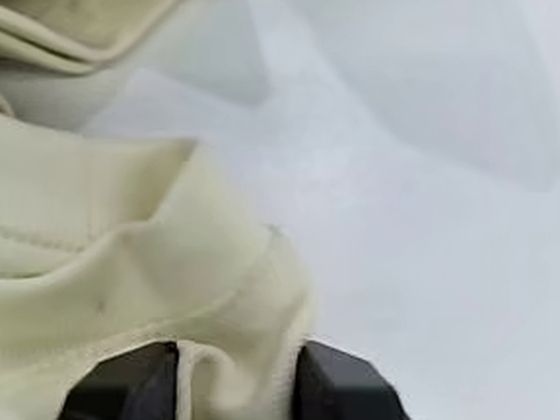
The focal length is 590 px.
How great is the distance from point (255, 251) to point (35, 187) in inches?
1.64

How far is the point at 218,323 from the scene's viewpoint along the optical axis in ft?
0.323

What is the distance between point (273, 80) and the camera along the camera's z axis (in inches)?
4.78

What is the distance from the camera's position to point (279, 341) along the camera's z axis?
9.5 cm

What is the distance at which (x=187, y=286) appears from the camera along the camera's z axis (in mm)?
101

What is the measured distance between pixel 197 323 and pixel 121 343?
0.046 feet

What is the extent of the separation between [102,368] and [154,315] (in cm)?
2.3

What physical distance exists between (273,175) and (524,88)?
0.160ft

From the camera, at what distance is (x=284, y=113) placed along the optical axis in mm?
118

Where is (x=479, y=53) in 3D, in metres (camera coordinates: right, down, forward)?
(0.037, -0.028, 0.121)

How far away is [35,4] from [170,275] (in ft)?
0.231

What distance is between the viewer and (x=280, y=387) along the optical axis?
0.090m

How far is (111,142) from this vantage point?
0.111 m

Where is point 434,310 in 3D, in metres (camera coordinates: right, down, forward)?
(0.026, 0.017, 0.100)

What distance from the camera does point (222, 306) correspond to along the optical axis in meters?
0.099

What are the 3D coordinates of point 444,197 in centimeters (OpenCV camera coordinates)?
(2.9, -0.2, 10.9)

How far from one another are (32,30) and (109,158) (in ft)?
0.117

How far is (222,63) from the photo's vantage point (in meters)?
0.124

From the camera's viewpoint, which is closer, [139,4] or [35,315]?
[35,315]
